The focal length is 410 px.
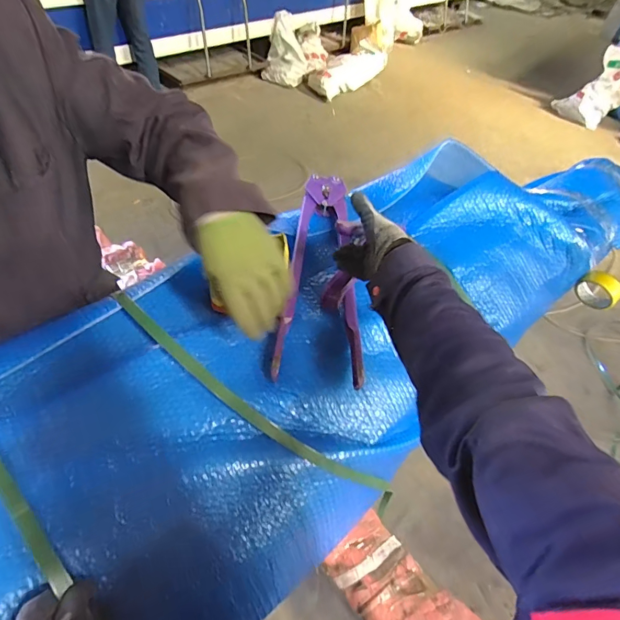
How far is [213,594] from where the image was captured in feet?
1.56

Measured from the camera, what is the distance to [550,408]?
0.31 m

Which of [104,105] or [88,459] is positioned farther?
[104,105]

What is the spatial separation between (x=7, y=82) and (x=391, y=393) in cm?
62.2

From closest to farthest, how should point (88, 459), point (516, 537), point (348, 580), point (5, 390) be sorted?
point (516, 537)
point (88, 459)
point (5, 390)
point (348, 580)

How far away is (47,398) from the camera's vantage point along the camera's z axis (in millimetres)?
508

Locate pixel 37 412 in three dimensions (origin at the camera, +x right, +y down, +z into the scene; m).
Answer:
(-0.331, 0.124, 0.497)

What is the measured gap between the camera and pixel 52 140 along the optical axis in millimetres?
509

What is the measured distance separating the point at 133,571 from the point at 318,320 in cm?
39.6

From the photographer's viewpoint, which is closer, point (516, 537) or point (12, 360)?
point (516, 537)

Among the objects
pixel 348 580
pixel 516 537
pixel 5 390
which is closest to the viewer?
pixel 516 537

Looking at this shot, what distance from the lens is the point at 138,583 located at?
44.4 cm

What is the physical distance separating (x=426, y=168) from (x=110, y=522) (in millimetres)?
861

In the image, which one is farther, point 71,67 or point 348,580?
point 348,580

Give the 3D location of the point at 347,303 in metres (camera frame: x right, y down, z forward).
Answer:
(0.060, -0.011, 0.660)

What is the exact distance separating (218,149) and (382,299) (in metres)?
0.27

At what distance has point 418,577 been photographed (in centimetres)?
69.1

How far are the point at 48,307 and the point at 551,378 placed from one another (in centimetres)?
178.7

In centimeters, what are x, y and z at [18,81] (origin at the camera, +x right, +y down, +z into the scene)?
(-33.1, -25.9, 46.4)

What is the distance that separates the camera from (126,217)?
2110mm

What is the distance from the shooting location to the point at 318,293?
2.262 feet

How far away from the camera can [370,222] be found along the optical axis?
0.56 m

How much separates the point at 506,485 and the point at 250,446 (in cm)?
31.7
